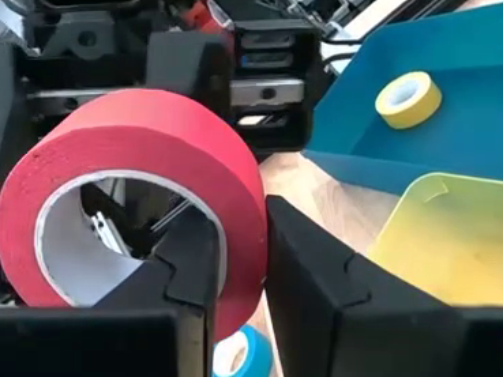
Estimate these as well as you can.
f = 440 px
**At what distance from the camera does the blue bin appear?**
About 40.4 cm.

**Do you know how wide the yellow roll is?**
Close to 6.0 cm.

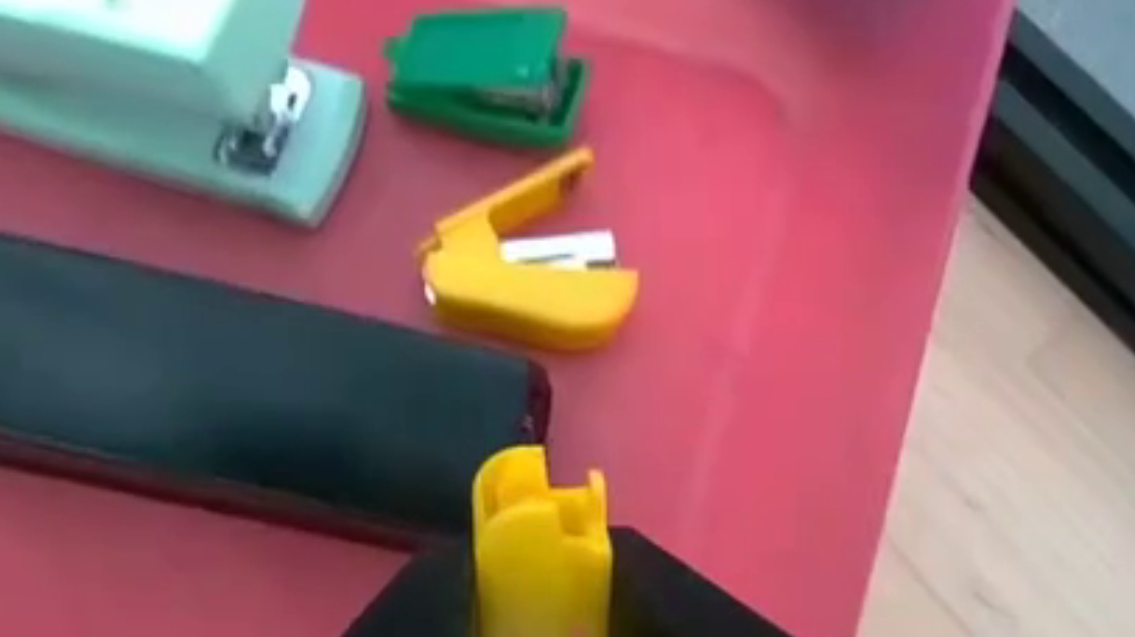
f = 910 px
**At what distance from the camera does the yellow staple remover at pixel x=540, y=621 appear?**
About 9.3 cm.

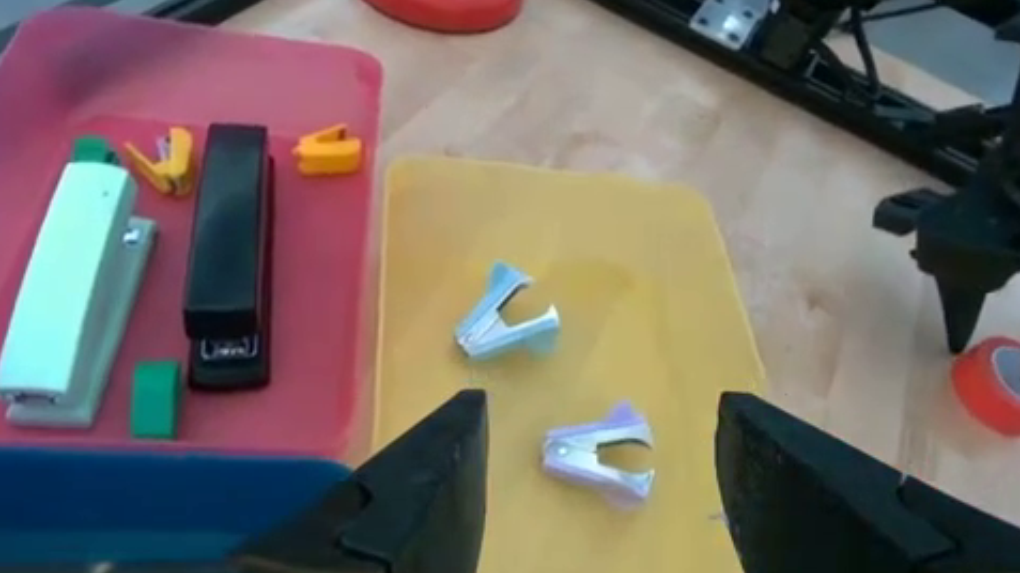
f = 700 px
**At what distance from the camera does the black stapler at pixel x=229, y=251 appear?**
About 31.7 cm.

